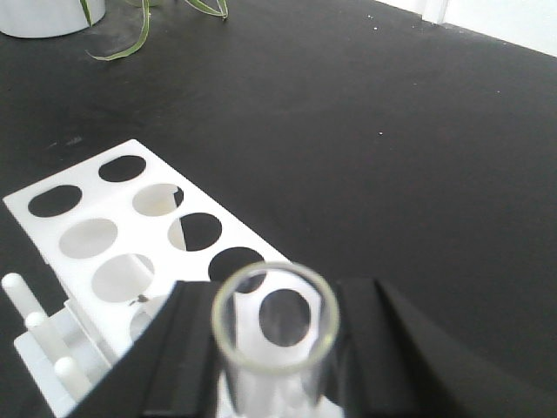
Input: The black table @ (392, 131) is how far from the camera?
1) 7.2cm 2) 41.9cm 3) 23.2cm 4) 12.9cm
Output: 2
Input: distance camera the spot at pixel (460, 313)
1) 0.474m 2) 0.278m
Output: 2
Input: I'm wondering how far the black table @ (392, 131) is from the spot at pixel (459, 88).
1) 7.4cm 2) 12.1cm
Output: 2
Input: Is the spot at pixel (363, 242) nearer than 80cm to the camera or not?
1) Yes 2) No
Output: 1
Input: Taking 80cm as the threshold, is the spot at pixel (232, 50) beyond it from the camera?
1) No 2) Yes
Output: 1
